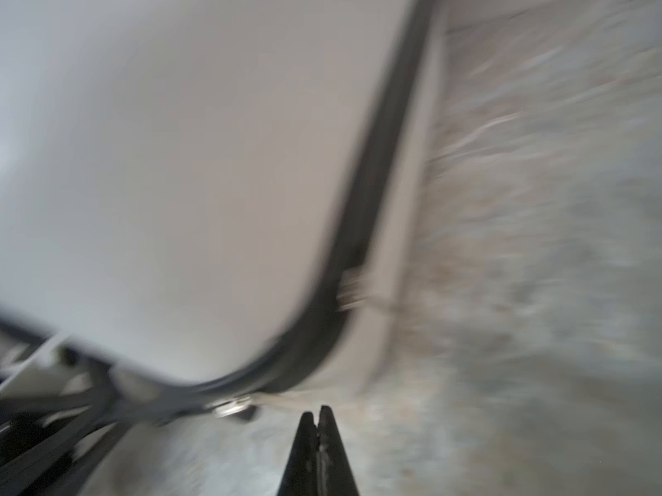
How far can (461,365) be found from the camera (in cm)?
17.4

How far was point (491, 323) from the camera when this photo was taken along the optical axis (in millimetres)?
180

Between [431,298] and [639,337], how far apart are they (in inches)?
3.94

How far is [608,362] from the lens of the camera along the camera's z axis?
15.0 centimetres

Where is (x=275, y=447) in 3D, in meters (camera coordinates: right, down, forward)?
(-0.040, 0.134, 0.188)

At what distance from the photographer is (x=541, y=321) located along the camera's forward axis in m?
0.171

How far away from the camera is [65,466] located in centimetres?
16.5

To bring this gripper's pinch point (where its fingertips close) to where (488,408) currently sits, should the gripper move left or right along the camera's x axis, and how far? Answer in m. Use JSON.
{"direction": "right", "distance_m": 0.096}

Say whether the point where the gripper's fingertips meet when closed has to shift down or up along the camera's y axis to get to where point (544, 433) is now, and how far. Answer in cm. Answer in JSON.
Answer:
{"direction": "down", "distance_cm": 3.1}

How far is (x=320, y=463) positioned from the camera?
0.065m

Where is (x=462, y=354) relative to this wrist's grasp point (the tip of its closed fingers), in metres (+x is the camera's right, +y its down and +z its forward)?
(0.090, 0.006, 0.086)

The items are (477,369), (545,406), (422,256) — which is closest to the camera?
(545,406)

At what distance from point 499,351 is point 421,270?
2.79 inches

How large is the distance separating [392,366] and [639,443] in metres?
0.113

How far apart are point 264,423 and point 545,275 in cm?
21.4

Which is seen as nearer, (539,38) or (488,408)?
(488,408)

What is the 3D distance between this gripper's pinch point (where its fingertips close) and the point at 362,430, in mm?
103

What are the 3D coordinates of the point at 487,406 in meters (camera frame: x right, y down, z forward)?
(0.087, 0.083, 0.158)

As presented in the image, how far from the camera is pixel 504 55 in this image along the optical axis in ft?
1.042

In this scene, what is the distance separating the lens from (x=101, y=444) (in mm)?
177

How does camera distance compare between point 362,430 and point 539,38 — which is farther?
point 539,38

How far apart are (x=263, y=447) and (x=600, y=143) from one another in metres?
0.317

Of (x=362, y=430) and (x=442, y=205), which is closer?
(x=362, y=430)

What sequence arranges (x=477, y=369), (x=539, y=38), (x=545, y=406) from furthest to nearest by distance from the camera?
(x=539, y=38) > (x=477, y=369) > (x=545, y=406)

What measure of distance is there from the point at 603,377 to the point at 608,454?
0.033 metres

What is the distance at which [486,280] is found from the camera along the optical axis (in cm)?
19.7

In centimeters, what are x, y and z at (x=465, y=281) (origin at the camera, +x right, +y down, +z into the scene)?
(9.3, 2.3, 20.2)
